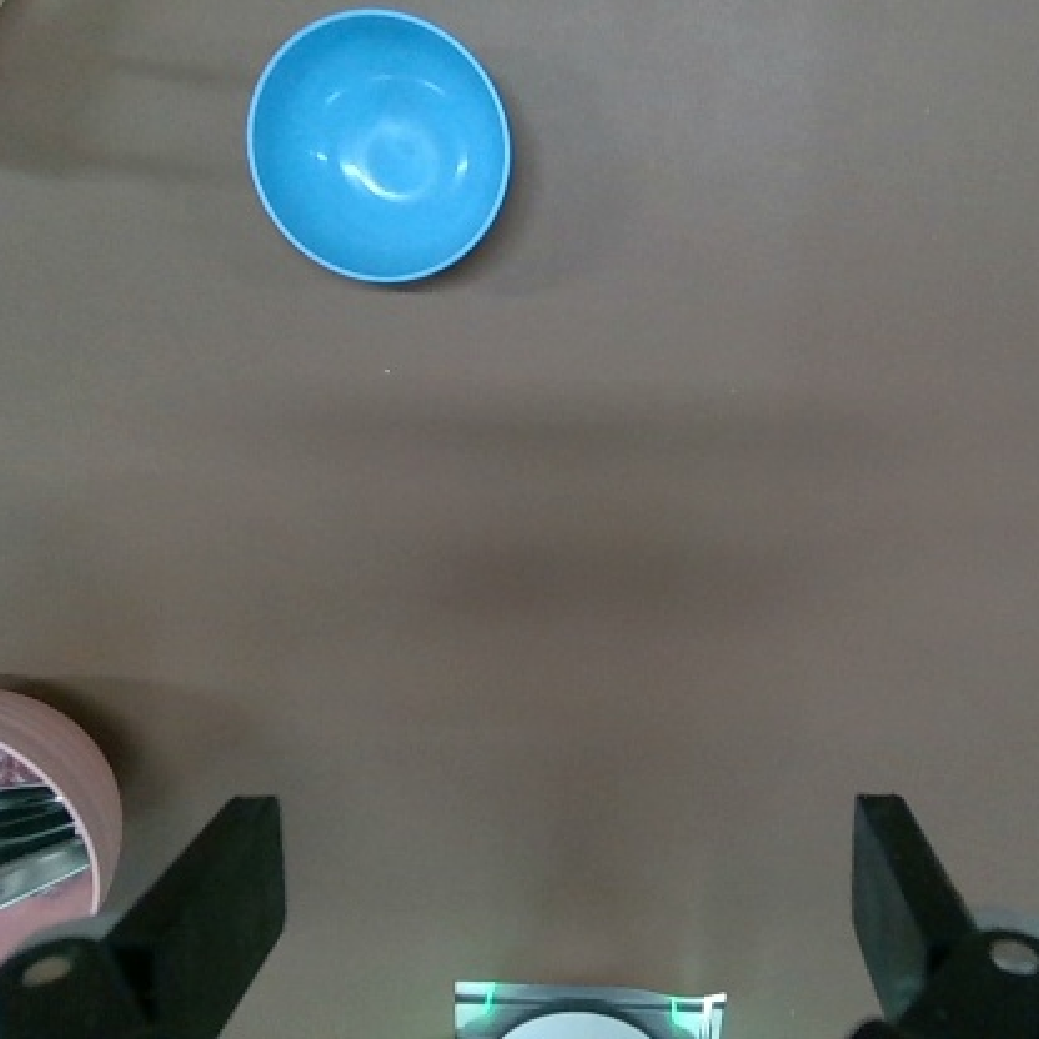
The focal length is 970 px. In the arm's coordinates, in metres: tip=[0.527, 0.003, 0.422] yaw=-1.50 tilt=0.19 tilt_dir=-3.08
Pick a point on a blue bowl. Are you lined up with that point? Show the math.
Blue bowl: at (378, 126)
Going straight down, the gripper lands at: (614, 356)
Gap right in the picture ≈ -0.125 m
Gap up in the picture ≈ 0.131 m
Picture right, in the arm's axes = (cos(yaw), sin(yaw)) = (cos(-1.50), sin(-1.50)) = (0.071, -0.997)
Picture up, in the arm's axes = (-sin(yaw), cos(yaw)) = (0.997, 0.071)
Move = gap right · picture right + gap up · picture up = -0.125 · (0.071, -0.997) + 0.131 · (0.997, 0.071) = (0.122, 0.134) m
New position = tip + move = (0.527, 0.003) + (0.122, 0.134) = (0.649, 0.137) m
Distance to move = √(0.122² + 0.134²) = 0.181 m
Lined up (within 0.02 m)? 0.181 ≥ 0.02, so no
